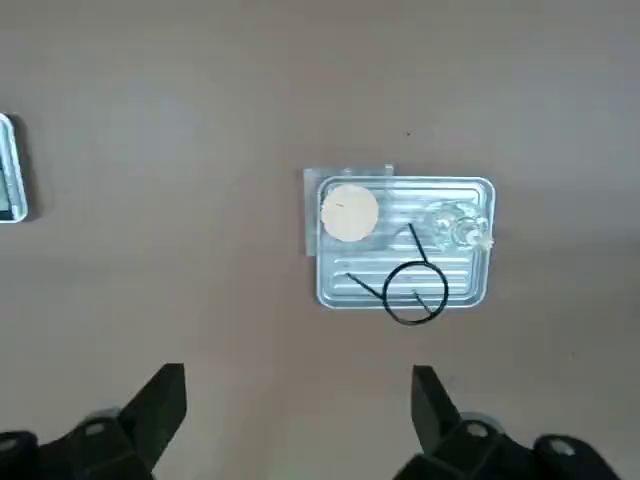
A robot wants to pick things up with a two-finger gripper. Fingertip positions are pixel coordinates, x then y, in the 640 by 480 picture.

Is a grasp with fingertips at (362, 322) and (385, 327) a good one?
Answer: No

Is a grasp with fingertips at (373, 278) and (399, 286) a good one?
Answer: Yes

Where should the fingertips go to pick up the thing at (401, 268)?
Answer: [[376, 279], [396, 285]]

